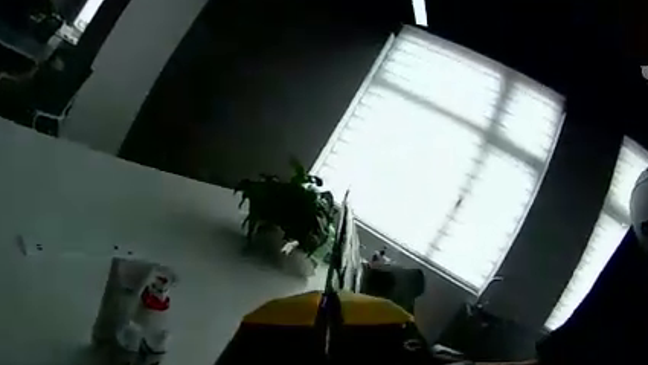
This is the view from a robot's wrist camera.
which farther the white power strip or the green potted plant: The green potted plant
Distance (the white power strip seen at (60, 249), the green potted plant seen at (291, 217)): 31.4 in
